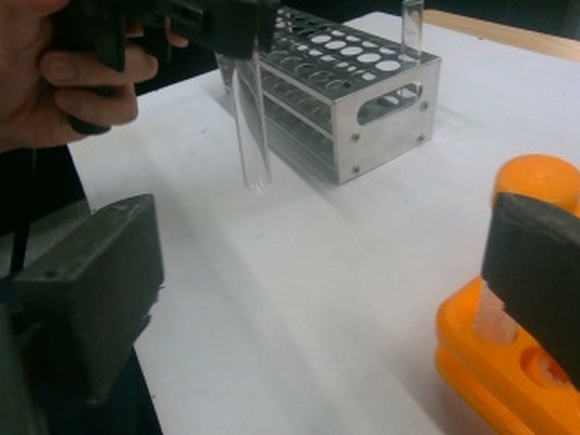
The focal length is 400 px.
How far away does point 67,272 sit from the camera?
0.207 feet

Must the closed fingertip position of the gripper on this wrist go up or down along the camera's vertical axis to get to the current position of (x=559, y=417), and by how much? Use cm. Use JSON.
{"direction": "down", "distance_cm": 6.2}

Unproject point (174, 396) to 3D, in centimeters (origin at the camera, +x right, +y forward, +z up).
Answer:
(-6.1, 21.1, -9.6)

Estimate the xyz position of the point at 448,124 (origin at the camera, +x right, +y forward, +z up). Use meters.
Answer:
(0.147, 0.362, 0.086)

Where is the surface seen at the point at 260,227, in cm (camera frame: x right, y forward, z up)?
(-2.2, 29.9, -0.8)

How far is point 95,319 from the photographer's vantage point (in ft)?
0.220

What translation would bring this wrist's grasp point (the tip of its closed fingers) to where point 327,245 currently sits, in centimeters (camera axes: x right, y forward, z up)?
(1.6, 16.2, -1.3)

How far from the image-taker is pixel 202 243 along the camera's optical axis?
29.5 cm

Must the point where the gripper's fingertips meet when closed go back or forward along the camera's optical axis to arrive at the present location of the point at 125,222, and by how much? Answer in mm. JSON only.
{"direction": "back", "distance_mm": 34}

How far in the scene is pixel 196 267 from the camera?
27.8 centimetres

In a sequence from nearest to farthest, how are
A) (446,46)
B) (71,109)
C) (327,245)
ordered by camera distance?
1. (71,109)
2. (327,245)
3. (446,46)

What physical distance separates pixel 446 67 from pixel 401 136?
0.180m

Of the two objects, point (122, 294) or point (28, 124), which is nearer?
point (122, 294)

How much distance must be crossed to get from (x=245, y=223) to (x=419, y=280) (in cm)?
13.4

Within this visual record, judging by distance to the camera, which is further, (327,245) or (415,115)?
(415,115)

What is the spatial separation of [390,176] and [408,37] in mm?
107

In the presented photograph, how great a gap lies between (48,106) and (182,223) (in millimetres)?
122

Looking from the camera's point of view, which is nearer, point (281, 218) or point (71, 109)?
point (71, 109)

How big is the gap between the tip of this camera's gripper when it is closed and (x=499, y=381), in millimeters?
95

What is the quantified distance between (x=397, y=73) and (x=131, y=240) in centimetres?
26.2

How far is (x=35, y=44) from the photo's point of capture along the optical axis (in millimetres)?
198

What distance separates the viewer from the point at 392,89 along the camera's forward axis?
29.2 centimetres

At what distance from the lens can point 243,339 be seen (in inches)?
9.07

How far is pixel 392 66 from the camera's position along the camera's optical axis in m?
0.304

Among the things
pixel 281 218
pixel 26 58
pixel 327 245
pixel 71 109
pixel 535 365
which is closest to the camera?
pixel 535 365

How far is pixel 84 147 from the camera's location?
17.02 inches

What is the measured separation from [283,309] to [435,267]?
9.9 cm
